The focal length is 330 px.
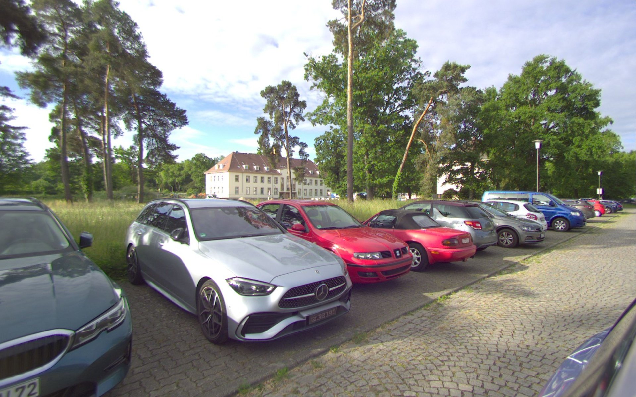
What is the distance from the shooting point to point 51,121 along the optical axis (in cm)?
4187

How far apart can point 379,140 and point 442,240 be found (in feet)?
146

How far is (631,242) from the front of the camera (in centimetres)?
1125

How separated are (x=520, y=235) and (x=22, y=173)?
99.5 metres

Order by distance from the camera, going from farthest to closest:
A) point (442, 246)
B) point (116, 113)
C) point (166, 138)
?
1. point (166, 138)
2. point (116, 113)
3. point (442, 246)

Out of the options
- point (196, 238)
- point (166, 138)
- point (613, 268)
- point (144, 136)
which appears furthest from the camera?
point (166, 138)

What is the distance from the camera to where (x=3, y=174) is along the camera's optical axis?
245ft

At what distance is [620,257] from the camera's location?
27.5ft

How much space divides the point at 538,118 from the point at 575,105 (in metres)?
10.1

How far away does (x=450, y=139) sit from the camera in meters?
45.8

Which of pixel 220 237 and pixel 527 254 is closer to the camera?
pixel 220 237

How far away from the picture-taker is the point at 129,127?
131ft

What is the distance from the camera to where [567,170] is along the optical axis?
54853 millimetres

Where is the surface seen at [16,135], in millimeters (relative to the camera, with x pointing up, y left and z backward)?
(6982, 36605, -40441)

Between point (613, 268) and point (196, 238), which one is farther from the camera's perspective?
point (613, 268)

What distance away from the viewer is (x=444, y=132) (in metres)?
43.7

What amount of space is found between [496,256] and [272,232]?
22.2 ft

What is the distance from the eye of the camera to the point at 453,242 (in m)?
6.71

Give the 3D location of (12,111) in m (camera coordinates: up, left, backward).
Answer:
(9.97, 37.50, -40.89)

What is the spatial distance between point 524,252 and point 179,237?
9265 mm

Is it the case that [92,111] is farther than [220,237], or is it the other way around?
[92,111]

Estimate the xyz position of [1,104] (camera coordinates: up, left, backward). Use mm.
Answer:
(10683, 38186, -40147)

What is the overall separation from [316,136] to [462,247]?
72678mm
